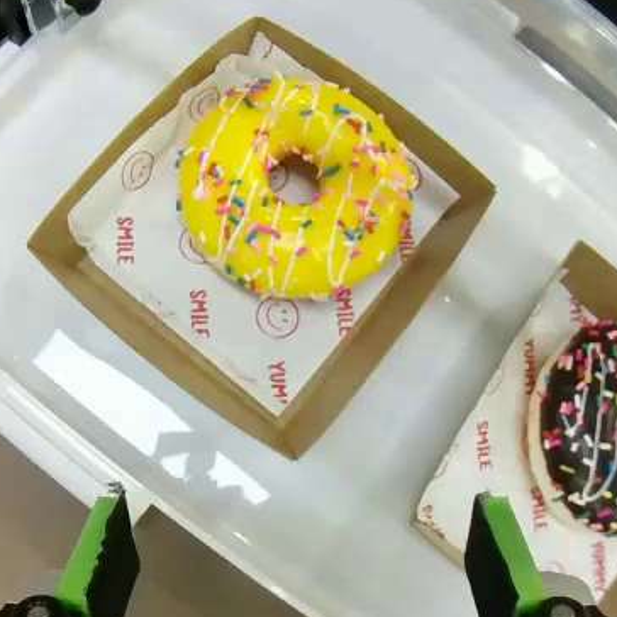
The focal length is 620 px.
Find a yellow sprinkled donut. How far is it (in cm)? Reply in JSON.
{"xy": [280, 248], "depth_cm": 22.4}
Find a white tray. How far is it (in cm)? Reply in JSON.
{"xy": [317, 524], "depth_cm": 23.8}
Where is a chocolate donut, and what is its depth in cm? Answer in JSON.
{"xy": [616, 412], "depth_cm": 22.4}
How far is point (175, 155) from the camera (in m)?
0.246
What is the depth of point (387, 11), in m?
0.280
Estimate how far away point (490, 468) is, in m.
0.237
